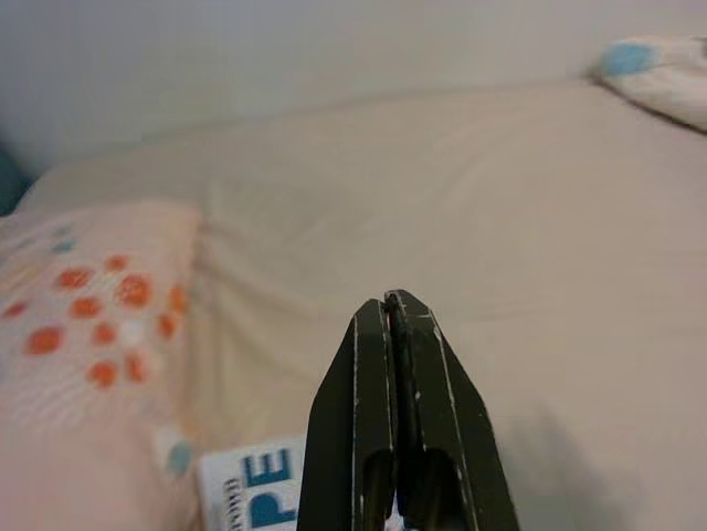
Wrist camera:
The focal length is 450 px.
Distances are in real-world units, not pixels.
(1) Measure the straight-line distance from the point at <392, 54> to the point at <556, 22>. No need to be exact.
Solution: 13 inches
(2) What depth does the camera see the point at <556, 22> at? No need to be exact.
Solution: 36 inches
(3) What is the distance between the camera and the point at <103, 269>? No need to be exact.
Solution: 19 inches
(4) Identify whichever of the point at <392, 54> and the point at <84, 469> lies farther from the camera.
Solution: The point at <392, 54>
